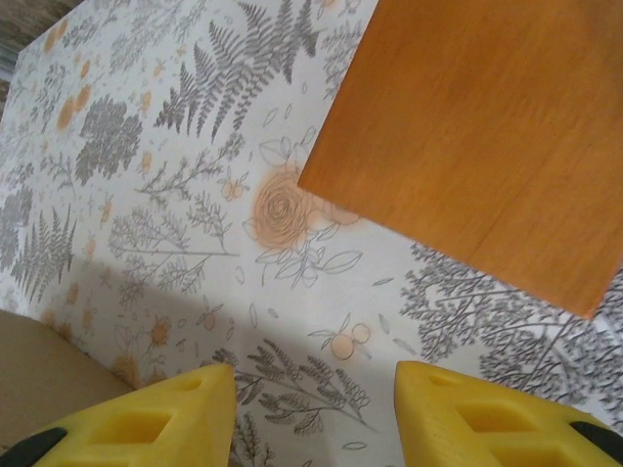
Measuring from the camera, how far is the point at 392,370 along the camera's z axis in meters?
0.156

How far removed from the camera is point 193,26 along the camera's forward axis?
0.996 feet

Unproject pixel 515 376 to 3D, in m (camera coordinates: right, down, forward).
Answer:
(0.067, 0.047, 0.130)

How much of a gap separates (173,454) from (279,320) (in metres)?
0.138

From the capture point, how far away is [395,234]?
0.166m

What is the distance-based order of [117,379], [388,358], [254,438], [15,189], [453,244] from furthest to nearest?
[15,189] > [117,379] > [254,438] > [388,358] > [453,244]

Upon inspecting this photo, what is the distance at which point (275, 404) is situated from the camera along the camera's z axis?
0.613ft

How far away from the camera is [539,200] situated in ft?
0.391

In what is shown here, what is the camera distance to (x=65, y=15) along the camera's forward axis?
51.3cm

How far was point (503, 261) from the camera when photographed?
0.402 feet

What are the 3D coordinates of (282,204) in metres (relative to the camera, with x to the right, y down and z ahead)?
(-0.015, -0.015, 0.209)

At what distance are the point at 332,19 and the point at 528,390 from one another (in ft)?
0.640

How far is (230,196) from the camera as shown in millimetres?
236

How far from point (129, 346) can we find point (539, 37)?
0.927ft

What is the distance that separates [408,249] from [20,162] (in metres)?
0.549

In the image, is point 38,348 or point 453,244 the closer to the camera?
point 453,244

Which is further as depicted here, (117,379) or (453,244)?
(117,379)

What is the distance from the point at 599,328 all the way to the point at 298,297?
11.7 centimetres

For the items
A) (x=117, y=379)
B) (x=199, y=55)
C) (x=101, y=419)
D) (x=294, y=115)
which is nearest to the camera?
(x=101, y=419)

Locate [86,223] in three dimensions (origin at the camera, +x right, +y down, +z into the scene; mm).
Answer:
(-199, -9, 350)

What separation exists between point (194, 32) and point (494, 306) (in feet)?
0.936

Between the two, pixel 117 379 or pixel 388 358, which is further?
pixel 117 379

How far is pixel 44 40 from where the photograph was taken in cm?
55.4
